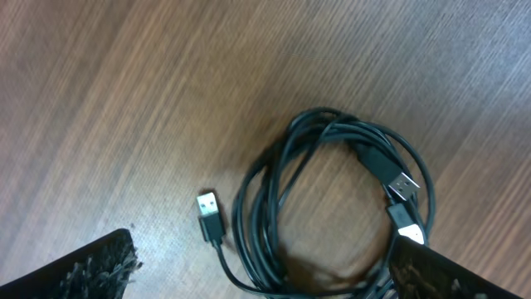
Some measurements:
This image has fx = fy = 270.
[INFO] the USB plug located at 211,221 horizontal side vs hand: left
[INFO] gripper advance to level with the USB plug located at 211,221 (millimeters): 67
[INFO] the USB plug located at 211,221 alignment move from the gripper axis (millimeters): left 35 and down 48
